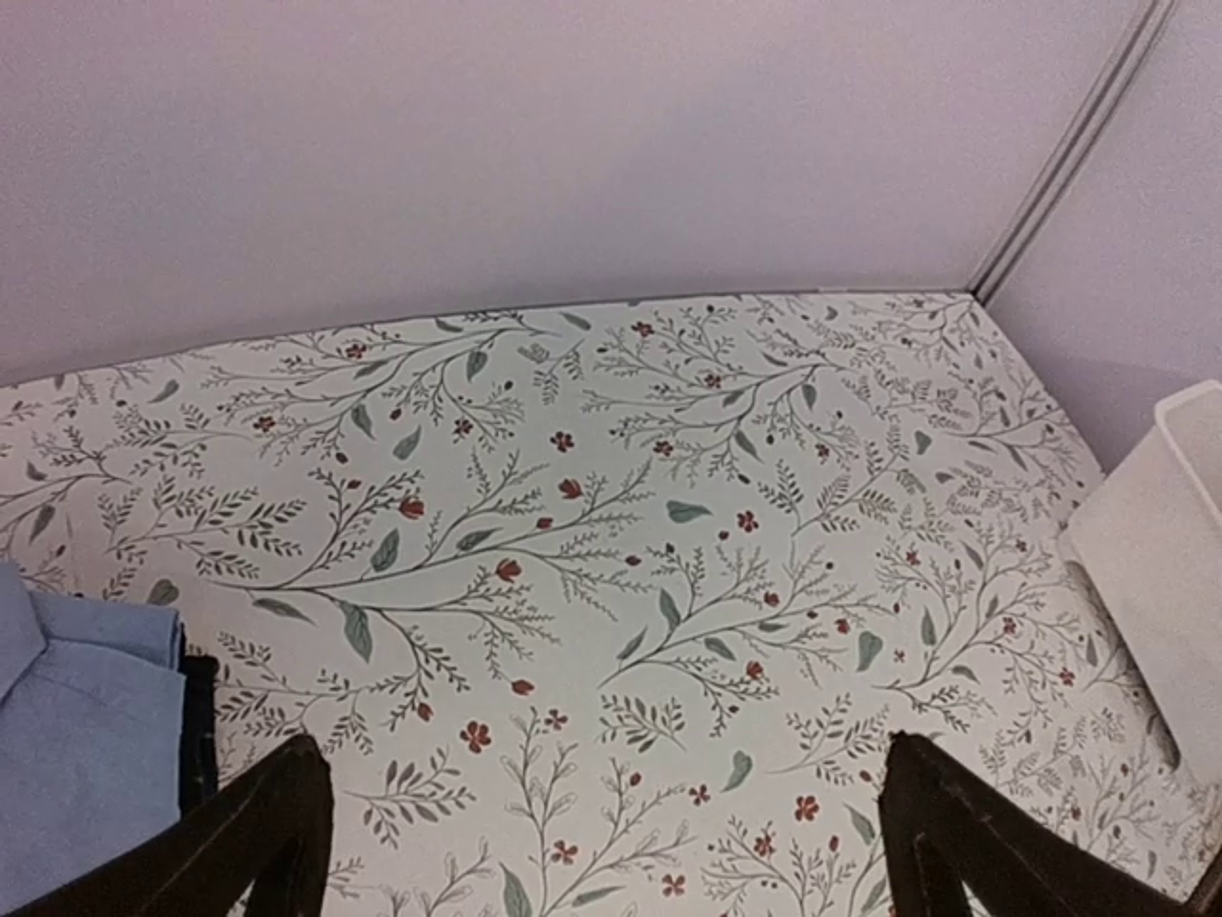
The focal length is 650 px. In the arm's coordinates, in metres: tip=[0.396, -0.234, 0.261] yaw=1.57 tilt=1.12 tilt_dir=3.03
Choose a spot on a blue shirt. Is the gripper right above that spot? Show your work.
Blue shirt: pixel (77, 736)
Spot straight below the gripper: (497, 846)
Error right in the picture ~ -0.192 m
Error up in the picture ~ 0.006 m
Picture right, in the arm's axes = (cos(yaw), sin(yaw)) = (cos(1.57), sin(1.57)) = (0.001, 1.000)
Picture up, in the arm's axes = (-sin(yaw), cos(yaw)) = (-1.000, 0.001)
Move = error right * picture right + error up * picture up = -0.192 * (0.001, 1.000) + 0.006 * (-1.000, 0.001) = (-0.006, -0.192) m
New position = tip + move = (0.396, -0.234) + (-0.006, -0.192) = (0.390, -0.426) m
Length of the move = sqrt((-0.006)**2 + (-0.192)**2) = 0.192 m
Lined up (within 0.02 m)? 0.192 >= 0.02, so no
